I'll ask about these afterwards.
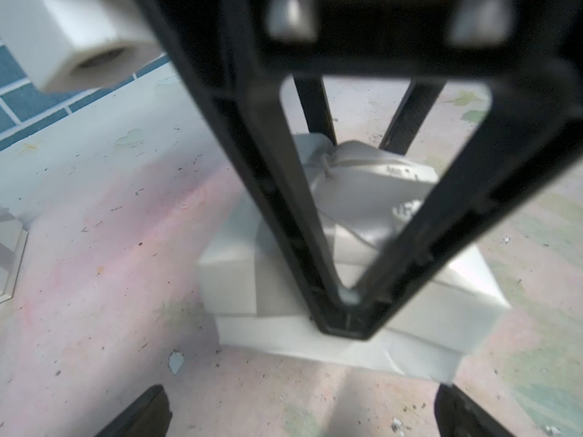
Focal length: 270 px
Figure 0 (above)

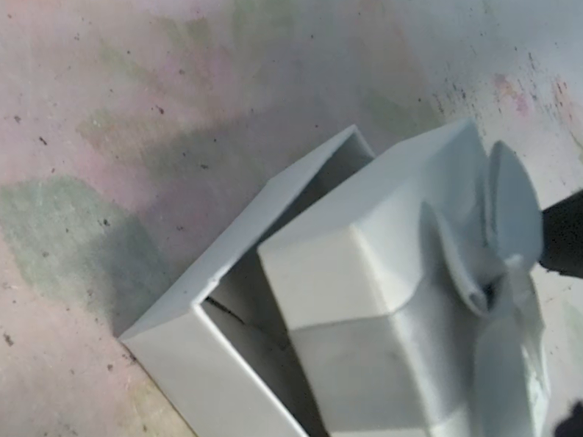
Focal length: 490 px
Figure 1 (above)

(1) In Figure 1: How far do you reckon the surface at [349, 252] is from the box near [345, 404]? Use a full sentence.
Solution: The distance separating the surface at [349, 252] and the box near [345, 404] is roughly 2.9 cm.
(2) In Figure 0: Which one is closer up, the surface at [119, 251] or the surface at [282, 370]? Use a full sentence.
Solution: Of the surface at [119, 251] and the surface at [282, 370], nearest the camera position is the surface at [282, 370].
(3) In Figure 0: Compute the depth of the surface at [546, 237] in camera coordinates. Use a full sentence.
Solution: Looking through the camera, the surface at [546, 237] is about 18.1 cm away.
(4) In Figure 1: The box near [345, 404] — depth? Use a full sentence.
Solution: Measured from the camera, the box near [345, 404] is 9.4 cm away.
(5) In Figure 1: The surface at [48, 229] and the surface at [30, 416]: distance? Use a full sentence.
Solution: The segment joining the surface at [48, 229] and the surface at [30, 416] has a length of 3.9 cm.
